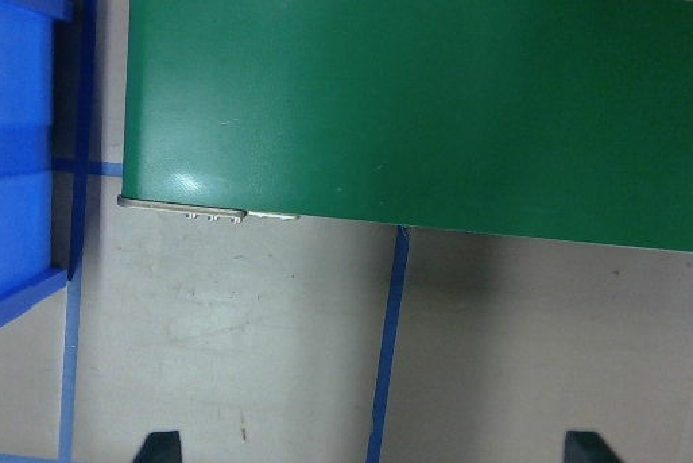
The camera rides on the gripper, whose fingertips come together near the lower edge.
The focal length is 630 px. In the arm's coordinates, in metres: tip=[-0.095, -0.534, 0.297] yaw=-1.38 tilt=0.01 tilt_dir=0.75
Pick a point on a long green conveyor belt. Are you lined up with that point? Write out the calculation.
Long green conveyor belt: pixel (297, 88)
Where the gripper would land: (351, 252)
Offset right in the image ≈ -0.032 m
Offset up in the image ≈ 0.113 m
Image right, in the arm's axes = (cos(yaw), sin(yaw)) = (cos(-1.38), sin(-1.38)) = (0.190, -0.982)
Image up, in the arm's axes = (-sin(yaw), cos(yaw)) = (0.982, 0.190)
Move = offset right * image right + offset up * image up = -0.032 * (0.190, -0.982) + 0.113 * (0.982, 0.190) = (0.105, 0.053) m
New position = tip + move = (-0.095, -0.534) + (0.105, 0.053) = (0.010, -0.481) m
Length of the move = sqrt(0.105^2 + 0.053^2) = 0.118 m
Lined up (within 0.02 m)? 0.118 >= 0.02, so no
